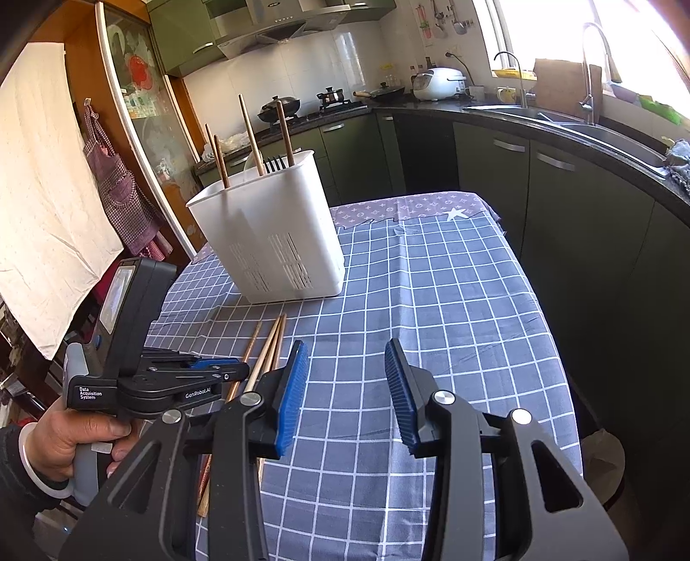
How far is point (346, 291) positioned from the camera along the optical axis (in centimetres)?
31.0

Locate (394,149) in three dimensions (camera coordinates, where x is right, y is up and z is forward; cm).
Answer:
(32.8, 86.2, 151.2)

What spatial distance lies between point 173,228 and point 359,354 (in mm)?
1264

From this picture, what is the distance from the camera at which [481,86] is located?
1.04 metres

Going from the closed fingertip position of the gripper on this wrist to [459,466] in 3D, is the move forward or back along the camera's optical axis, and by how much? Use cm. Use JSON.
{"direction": "back", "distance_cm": 8.1}

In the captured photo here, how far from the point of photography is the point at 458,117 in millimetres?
760

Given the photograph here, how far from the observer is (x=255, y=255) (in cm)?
27.5

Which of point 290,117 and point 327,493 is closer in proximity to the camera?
point 327,493

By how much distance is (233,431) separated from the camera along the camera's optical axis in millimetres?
61

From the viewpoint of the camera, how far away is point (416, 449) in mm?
64

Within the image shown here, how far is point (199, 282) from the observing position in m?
0.43

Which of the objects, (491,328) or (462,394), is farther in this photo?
(491,328)

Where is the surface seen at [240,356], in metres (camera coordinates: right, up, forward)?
(-0.114, -0.079, 0.274)

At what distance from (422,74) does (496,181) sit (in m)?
0.97

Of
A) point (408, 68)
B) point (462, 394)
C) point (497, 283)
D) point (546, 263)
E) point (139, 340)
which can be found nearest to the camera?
point (139, 340)

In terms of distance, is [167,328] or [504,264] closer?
[504,264]

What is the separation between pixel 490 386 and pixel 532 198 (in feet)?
2.29

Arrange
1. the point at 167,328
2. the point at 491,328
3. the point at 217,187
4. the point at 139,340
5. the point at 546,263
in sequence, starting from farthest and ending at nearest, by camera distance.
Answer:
the point at 546,263 > the point at 167,328 > the point at 217,187 > the point at 491,328 > the point at 139,340

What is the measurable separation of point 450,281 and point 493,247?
8.8cm

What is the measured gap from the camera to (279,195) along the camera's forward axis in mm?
222

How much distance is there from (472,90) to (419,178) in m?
0.67

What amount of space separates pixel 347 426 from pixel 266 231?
0.19 m

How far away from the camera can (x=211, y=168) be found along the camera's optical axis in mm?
1477

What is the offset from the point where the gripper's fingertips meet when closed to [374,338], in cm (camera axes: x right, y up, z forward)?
(2.9, -1.4, 12.0)

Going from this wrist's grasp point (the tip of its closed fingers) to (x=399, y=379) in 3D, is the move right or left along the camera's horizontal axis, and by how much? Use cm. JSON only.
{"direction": "right", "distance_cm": 2.0}

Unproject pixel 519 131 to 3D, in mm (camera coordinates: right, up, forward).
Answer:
(491, 425, 525)

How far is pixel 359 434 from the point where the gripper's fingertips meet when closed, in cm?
9.5
